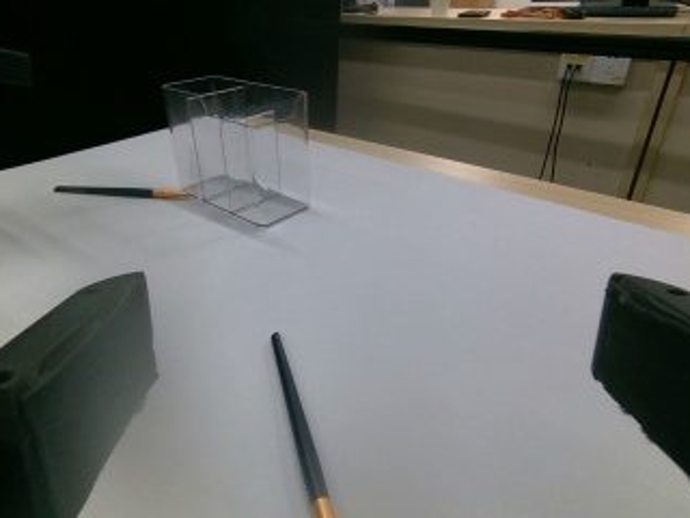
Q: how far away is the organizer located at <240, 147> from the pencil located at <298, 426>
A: about 22.5 cm
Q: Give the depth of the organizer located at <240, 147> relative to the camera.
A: about 35.8 cm
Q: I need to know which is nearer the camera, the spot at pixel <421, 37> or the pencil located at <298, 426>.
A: the pencil located at <298, 426>
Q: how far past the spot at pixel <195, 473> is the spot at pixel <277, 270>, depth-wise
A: about 13.8 cm
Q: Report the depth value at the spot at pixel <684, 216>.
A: about 45.1 cm
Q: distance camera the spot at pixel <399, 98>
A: about 165.3 cm
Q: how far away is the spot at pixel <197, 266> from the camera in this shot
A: about 33.9 cm
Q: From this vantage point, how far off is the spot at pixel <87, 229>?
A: about 39.0 cm
